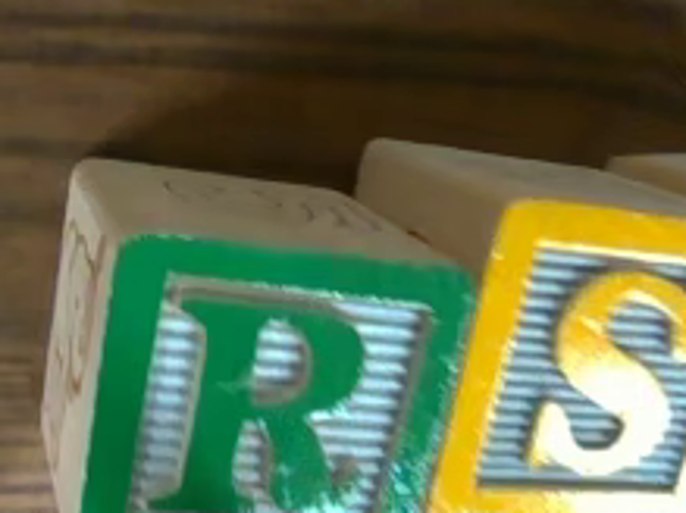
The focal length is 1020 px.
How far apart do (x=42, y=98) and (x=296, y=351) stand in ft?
0.127

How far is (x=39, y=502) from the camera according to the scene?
10.9cm

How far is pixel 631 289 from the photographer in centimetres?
9.1

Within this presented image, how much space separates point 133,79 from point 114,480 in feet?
0.138

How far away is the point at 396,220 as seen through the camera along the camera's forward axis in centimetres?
10.1

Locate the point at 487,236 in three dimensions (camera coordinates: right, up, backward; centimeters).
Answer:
(1.2, 0.1, -8.6)

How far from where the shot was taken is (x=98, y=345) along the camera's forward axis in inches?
3.05

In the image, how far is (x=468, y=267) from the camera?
88 mm

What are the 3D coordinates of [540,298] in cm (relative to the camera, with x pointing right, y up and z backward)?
(1.6, -0.4, -8.8)

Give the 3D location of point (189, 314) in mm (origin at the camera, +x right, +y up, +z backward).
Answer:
(-12, -4, -78)

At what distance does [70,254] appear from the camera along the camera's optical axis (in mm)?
97

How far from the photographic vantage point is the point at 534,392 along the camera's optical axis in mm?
90

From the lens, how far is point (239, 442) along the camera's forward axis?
0.081m

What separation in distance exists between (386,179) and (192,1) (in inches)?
1.02

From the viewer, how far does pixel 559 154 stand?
0.120 m

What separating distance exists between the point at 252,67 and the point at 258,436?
0.135ft

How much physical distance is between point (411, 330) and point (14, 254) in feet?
0.142

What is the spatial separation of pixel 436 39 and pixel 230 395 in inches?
1.96
